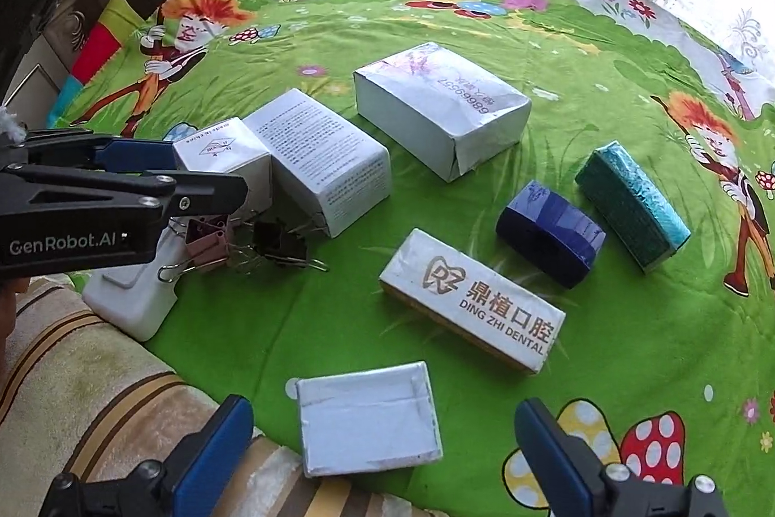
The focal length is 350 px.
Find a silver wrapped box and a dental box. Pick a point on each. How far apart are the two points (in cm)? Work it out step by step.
Silver wrapped box: at (368, 420), depth ~ 10.5 cm
Dental box: at (472, 301), depth ~ 14.1 cm
Offset in the image plane ~ 5.6 cm
Depth offset = 14.1 - 10.5 = 3.6 cm
Straight-line distance = sqrt(offset in the image plane**2 + depth offset**2) = sqrt(5.6**2 + 3.6**2) = 6.7 cm
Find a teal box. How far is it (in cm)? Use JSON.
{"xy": [631, 205], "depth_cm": 14.5}
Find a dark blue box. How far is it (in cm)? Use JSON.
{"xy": [549, 233], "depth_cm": 14.1}
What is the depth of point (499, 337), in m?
0.136
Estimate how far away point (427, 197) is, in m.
0.181
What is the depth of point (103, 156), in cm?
11.8
